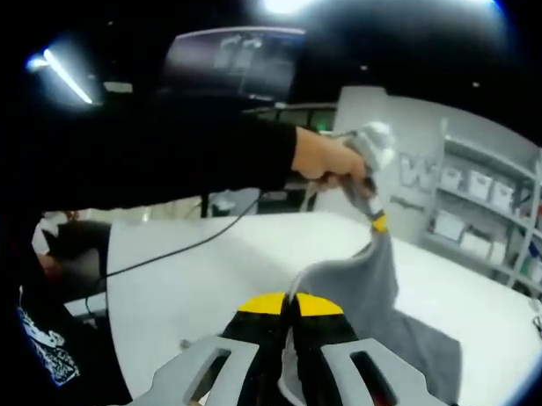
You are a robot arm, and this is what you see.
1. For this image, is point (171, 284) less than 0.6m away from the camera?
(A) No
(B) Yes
B
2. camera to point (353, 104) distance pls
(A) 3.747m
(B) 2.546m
B
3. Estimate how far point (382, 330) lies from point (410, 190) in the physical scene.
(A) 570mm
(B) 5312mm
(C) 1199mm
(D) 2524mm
D
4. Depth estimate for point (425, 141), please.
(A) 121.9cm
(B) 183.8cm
B
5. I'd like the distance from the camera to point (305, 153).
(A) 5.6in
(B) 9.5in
B
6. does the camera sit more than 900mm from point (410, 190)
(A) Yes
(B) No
A
